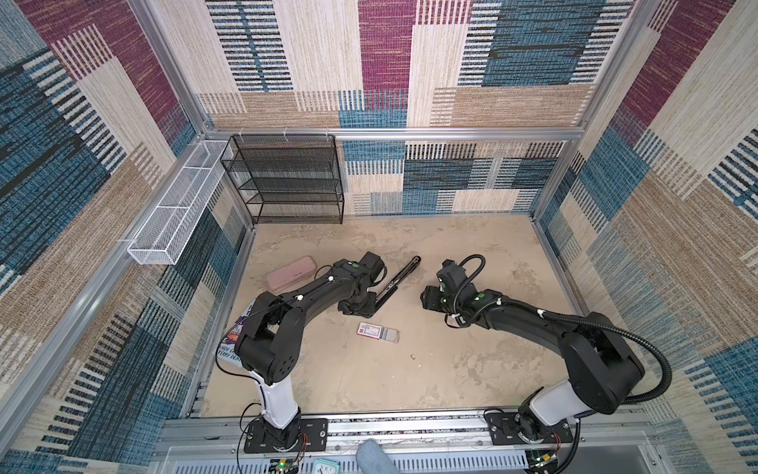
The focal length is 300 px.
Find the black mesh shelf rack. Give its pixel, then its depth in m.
(282, 179), 1.125 m
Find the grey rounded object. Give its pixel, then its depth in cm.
(372, 458), 68.8 cm
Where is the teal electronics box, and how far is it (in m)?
(324, 465), 0.686 m
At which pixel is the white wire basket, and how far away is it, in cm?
(164, 236), 71.8 cm
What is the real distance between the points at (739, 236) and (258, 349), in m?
0.890
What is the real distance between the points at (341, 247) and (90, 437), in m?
0.800
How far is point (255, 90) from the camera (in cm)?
86.6
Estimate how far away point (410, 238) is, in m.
1.176
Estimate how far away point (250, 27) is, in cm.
74.7
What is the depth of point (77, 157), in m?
0.559
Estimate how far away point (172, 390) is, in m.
0.795
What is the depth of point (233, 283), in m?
1.078
